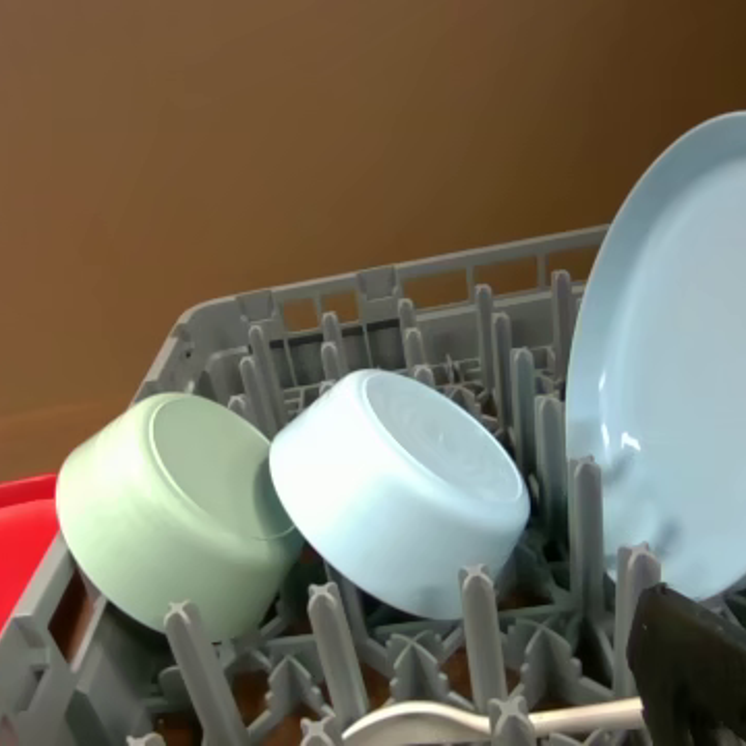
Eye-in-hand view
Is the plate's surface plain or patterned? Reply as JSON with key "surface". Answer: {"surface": "plain"}
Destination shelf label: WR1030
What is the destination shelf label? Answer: The destination shelf label is WR1030.
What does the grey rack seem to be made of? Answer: Molded plastic
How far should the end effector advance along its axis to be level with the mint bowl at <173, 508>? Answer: Roughly 14.5 centimeters
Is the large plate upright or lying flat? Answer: The plate is standing upright in the rack.
